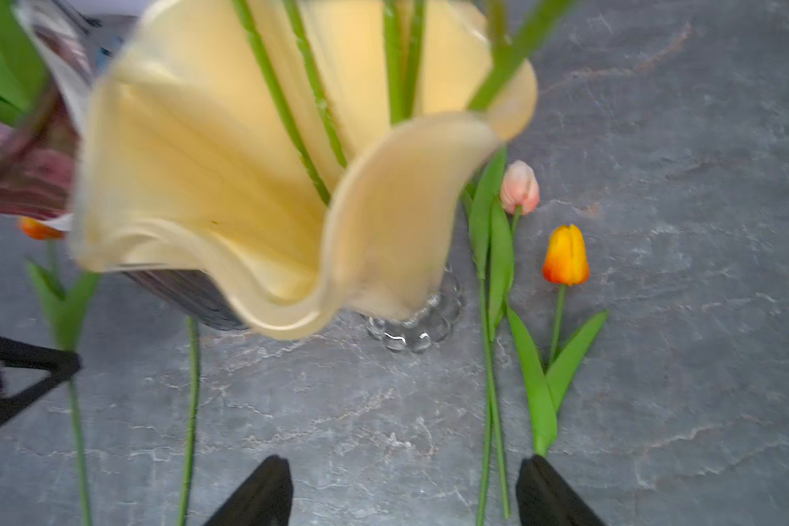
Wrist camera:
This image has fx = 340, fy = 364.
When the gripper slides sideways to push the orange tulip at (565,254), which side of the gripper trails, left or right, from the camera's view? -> Left.
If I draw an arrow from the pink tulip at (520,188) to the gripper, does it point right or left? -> Left.
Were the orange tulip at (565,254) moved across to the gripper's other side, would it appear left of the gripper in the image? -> Yes.
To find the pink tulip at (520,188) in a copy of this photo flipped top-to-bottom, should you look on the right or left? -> Right.
